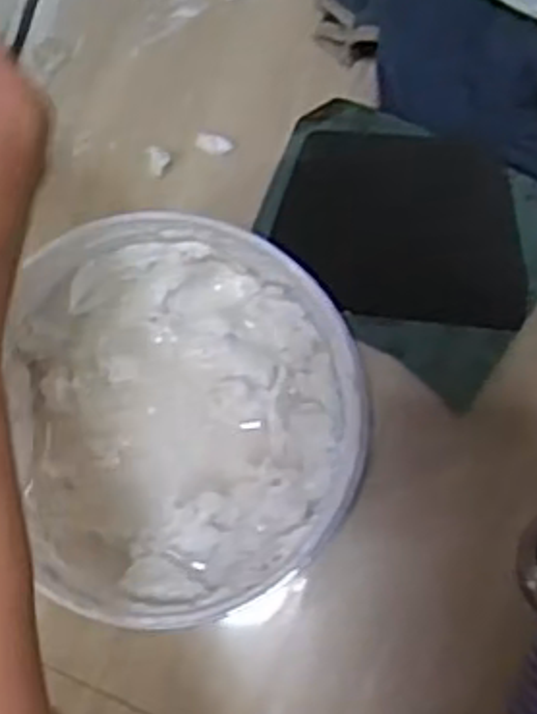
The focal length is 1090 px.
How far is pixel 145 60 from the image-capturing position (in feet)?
1.787

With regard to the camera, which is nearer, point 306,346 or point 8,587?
point 8,587

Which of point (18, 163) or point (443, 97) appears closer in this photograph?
point (18, 163)

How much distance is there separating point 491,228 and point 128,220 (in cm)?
16.4

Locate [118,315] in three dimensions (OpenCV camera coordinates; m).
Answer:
(-0.064, -0.018, 0.463)

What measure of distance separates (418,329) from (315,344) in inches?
3.01

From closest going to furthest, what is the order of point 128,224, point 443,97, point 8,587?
point 8,587
point 128,224
point 443,97

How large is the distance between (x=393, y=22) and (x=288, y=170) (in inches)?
3.11

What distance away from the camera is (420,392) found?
0.511 meters

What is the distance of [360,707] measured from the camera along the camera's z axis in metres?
0.503

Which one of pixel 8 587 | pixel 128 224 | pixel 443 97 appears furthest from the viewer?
pixel 443 97

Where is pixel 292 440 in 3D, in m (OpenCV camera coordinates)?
(0.010, 0.035, 0.453)

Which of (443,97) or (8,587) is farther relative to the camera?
(443,97)

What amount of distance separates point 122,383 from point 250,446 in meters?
0.061

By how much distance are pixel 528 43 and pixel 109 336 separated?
21.5cm

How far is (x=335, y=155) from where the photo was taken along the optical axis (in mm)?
497

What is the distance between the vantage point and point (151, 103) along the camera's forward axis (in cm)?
54.1

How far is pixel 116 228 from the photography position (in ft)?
1.420

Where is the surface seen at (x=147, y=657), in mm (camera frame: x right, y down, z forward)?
(-57, 142, 505)

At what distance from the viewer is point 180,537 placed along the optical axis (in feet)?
1.463

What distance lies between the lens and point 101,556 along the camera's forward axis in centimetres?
44.7

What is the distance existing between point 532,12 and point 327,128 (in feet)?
0.316

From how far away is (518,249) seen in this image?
1.595 feet
